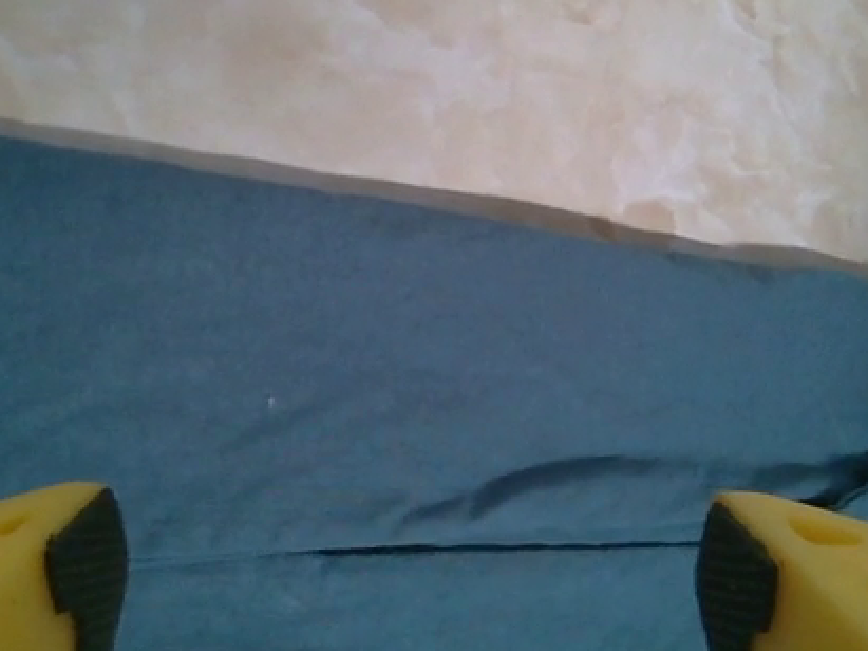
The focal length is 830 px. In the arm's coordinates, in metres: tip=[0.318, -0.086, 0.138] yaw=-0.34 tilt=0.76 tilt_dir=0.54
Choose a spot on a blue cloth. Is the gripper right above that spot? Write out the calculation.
Blue cloth: pixel (414, 451)
Where the gripper would land: (141, 413)
Error right in the picture: about 0.076 m
Error up in the picture: about -0.014 m
Picture right, in the arm's axes = (cos(yaw), sin(yaw)) = (cos(-0.34), sin(-0.34)) = (0.943, -0.333)
Picture up, in the arm's axes = (-sin(yaw), cos(yaw)) = (0.333, 0.943)
Move = error right * picture right + error up * picture up = 0.076 * (0.943, -0.333) + (-0.014) * (0.333, 0.943) = (0.067, -0.039) m
Goal = tip + move = (0.318, -0.086) + (0.067, -0.039) = (0.385, -0.125) m
Distance to move = sqrt(0.067^2 + (-0.039)^2) = 0.078 m
Lined up (within 0.02 m)? 0.078 >= 0.02, so no
